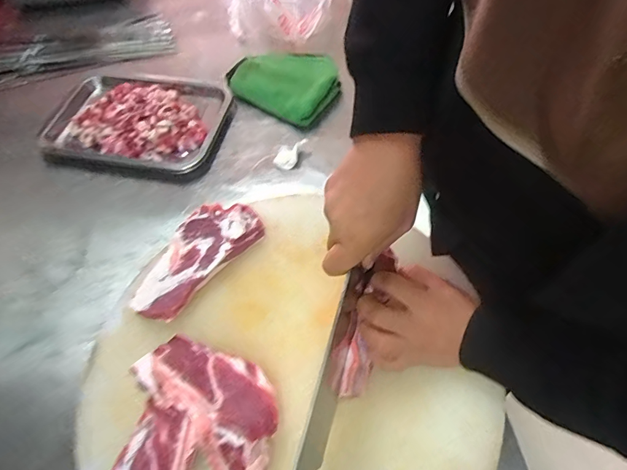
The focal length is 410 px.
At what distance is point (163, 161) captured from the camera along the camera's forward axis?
0.694m

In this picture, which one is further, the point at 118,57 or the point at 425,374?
the point at 118,57

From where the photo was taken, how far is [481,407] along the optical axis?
1.357ft

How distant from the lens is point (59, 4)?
37.32 inches

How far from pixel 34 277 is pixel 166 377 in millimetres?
321

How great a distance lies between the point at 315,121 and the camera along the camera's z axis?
2.315 feet

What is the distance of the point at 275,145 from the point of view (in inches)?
27.30

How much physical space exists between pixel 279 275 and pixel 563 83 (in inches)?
15.10

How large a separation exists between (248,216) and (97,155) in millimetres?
339

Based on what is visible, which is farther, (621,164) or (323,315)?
(323,315)

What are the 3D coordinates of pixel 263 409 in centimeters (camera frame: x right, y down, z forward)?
(-4.8, 17.0, 40.6)

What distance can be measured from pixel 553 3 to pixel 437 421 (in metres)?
0.373

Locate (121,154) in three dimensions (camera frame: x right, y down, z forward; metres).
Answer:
(-0.312, -0.132, 0.692)

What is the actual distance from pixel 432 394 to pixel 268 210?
30.5cm

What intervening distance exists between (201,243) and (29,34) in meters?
0.759

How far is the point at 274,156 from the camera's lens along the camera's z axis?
67.9 centimetres

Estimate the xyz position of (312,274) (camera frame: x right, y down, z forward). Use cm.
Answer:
(0.0, 5.0, 52.0)

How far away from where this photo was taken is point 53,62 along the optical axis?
878mm

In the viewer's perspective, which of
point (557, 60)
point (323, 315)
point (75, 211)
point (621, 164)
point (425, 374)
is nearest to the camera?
point (621, 164)

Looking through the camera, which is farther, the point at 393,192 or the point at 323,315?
the point at 323,315

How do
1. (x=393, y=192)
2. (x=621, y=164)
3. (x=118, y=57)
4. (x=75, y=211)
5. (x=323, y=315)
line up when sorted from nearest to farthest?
(x=621, y=164) → (x=393, y=192) → (x=323, y=315) → (x=75, y=211) → (x=118, y=57)

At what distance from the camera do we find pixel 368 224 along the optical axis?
1.118 ft

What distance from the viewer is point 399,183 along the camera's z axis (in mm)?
338
